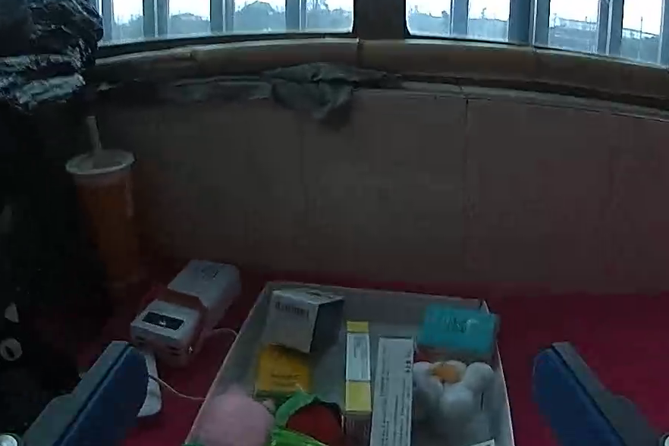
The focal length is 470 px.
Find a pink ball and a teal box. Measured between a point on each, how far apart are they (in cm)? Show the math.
Pink ball: at (235, 429), depth ≈ 33.3 cm
Teal box: at (455, 329), depth ≈ 43.8 cm
Offset across the image ≈ 20.4 cm
Depth offset = 43.8 - 33.3 = 10.5 cm
Total distance = √(offset across the image² + depth offset²) = √(20.4² + 10.5²) = 22.9 cm
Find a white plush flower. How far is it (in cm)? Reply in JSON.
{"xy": [455, 390], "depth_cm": 36.8}
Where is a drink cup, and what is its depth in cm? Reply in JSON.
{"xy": [110, 223], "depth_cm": 52.9}
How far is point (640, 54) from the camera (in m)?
0.673
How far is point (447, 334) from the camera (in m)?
0.434
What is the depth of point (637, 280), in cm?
59.0
